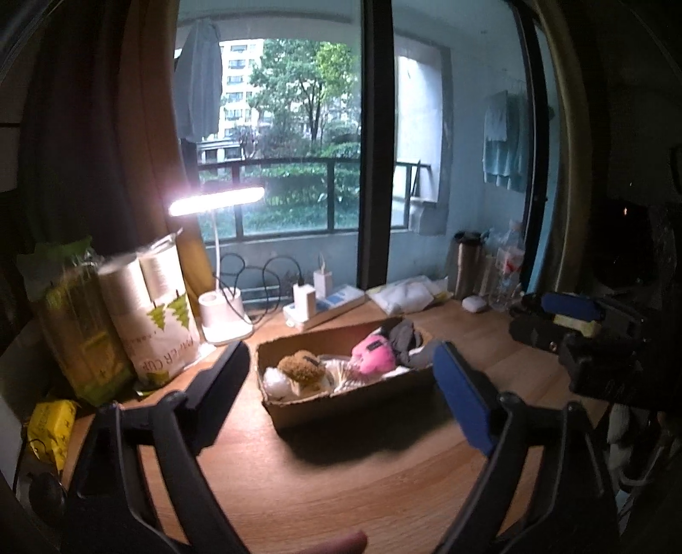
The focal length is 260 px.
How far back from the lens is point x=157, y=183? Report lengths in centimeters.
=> 36.7
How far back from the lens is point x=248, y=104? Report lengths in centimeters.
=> 52.3
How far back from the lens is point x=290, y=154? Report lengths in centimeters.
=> 61.5
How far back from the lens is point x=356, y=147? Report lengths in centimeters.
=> 66.3
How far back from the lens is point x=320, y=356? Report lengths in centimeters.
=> 38.8
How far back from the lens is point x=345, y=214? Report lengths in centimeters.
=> 73.0
